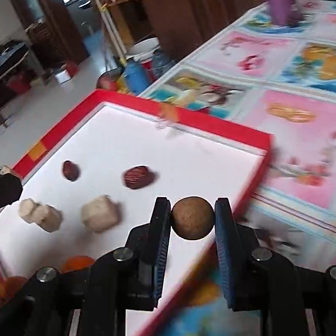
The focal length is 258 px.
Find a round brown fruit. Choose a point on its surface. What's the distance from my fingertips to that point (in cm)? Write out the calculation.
Where the fingertips would meet: at (194, 209), depth ≈ 12.9 cm
Round brown fruit: at (193, 218), depth ≈ 10.8 cm
Forward = object depth - fingertip depth = 10.8 - 12.9 = -2.1 cm
Right of the fingertips ≈ 0.0 cm
Down from the fingertips ≈ -0.2 cm
Straight-line distance = √(forward² + right² + down²) = √((-2.1)² + 0.0² + (-0.2)²) = 2.1 cm
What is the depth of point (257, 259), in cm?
7.5
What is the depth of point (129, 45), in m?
2.062
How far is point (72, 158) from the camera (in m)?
0.295
